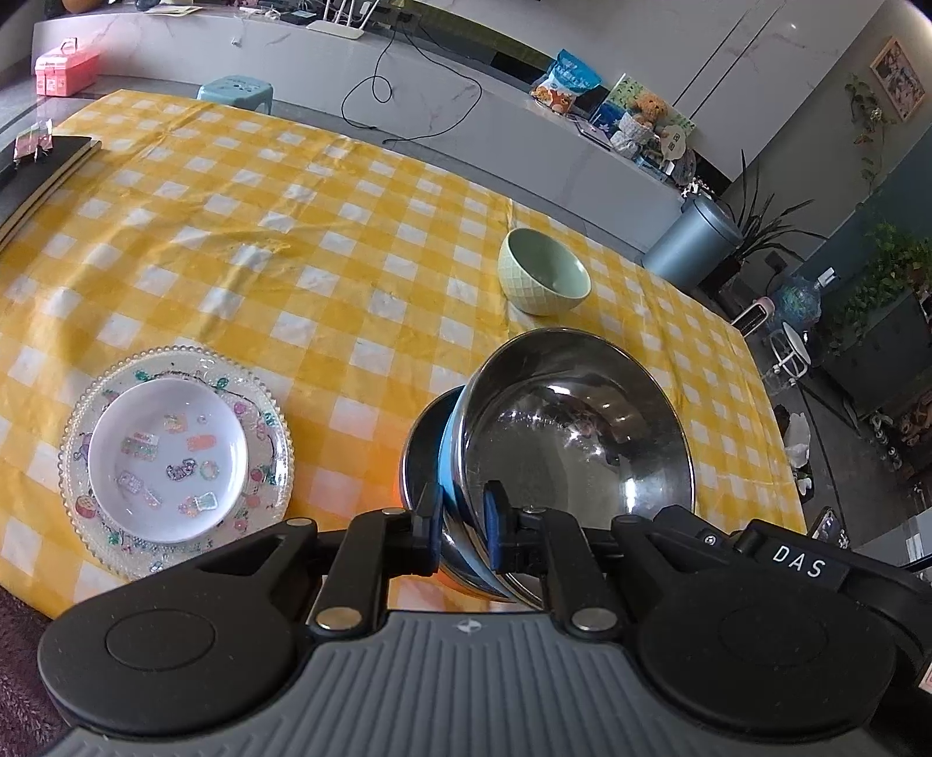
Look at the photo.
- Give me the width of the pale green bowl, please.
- About 0.090 meters across.
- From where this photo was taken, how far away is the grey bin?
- 1.322 meters from the camera.
